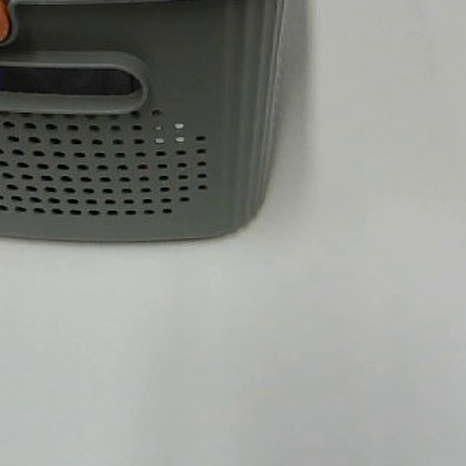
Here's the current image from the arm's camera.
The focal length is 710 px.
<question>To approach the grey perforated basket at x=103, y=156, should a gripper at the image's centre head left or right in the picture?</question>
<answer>left</answer>
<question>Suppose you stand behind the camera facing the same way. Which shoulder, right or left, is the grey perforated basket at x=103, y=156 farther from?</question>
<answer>right</answer>
